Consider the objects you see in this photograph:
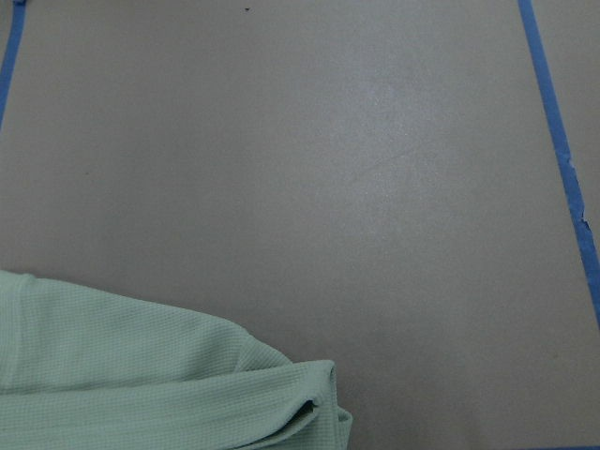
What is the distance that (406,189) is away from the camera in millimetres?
289

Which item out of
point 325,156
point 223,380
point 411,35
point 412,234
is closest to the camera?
point 223,380

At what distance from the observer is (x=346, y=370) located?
0.25 metres

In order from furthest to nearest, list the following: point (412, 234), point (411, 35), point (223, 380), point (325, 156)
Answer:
point (411, 35), point (325, 156), point (412, 234), point (223, 380)

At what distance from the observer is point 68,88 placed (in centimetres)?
32.6

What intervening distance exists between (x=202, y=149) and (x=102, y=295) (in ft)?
0.38

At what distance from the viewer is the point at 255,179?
0.29 meters

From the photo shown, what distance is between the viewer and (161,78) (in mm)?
326

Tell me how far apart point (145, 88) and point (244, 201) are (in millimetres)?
120

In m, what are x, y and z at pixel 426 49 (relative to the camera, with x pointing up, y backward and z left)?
(0.131, -0.325, -0.094)

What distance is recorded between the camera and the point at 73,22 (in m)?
0.35

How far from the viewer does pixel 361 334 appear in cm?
26.0

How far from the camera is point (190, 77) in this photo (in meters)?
0.33

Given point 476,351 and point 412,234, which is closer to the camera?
point 476,351

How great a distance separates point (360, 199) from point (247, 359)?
0.12 m

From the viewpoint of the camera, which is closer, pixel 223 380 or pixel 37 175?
pixel 223 380

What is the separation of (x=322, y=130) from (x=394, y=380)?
6.71 inches

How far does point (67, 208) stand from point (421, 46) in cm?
28.0

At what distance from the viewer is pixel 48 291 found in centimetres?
27.0

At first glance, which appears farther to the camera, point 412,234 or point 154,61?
point 154,61

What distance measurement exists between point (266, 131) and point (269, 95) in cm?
3.1

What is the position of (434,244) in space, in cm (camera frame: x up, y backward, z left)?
(-1.3, -27.6, -8.5)

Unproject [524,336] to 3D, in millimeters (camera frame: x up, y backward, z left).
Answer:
(-67, -256, -132)
